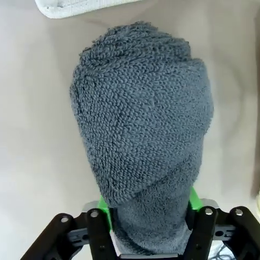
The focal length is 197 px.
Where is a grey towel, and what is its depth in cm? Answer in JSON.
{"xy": [143, 130], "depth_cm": 8.7}
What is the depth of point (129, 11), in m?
0.124
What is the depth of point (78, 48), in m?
0.129
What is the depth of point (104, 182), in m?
0.099
